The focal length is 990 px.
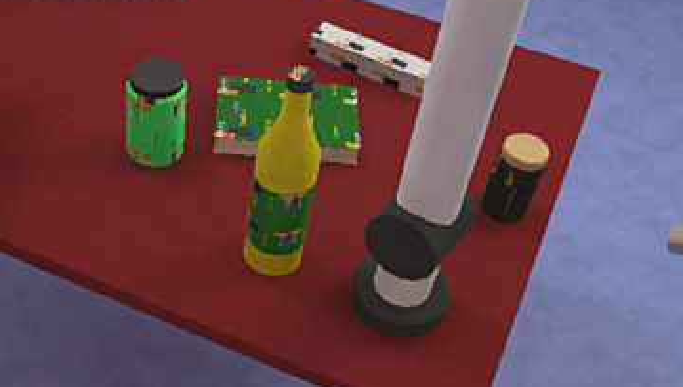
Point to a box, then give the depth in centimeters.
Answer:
(371, 60), 158.9 centimeters

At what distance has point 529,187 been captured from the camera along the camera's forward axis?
137.2 centimetres

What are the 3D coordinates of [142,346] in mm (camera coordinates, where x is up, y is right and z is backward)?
(-301, -390, -1907)

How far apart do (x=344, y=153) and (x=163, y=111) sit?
0.912 feet

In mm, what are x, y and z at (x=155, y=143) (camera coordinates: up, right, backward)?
(70, -258, -1362)

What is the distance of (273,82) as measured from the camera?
152.2 cm

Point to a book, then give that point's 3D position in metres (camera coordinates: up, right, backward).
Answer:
[262, 105], at (0.131, -0.118, -1.480)

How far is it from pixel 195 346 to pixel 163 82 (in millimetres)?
762

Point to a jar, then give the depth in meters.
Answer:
[155,111], 1.321 meters

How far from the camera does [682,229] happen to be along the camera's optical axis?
997 mm

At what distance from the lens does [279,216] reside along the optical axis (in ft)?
3.975

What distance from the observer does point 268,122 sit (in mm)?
1455

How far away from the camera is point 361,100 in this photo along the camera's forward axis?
1.572 meters

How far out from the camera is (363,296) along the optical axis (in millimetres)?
1243

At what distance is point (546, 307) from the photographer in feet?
7.040
